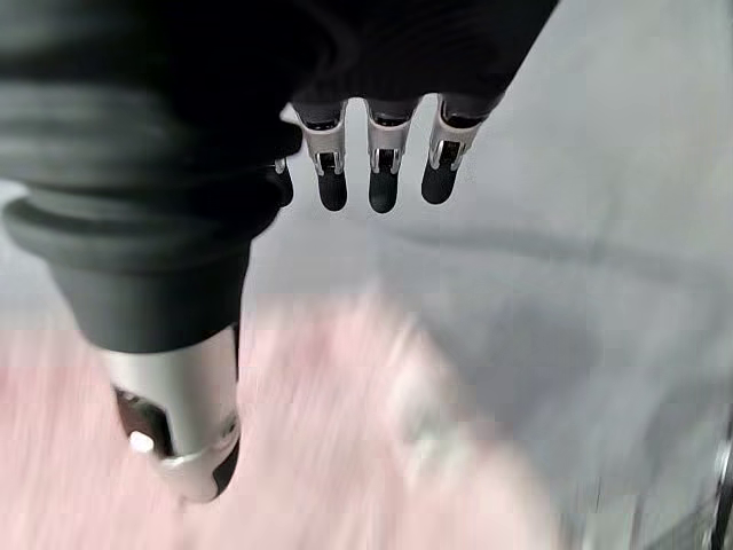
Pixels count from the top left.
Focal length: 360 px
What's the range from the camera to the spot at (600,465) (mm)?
394 mm

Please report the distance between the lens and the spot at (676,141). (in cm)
40.5 cm

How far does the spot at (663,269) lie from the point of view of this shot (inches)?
16.3 in

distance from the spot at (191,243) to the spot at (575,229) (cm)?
37.1 cm

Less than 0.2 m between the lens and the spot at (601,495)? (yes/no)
No

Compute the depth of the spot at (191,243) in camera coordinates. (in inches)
2.2 in

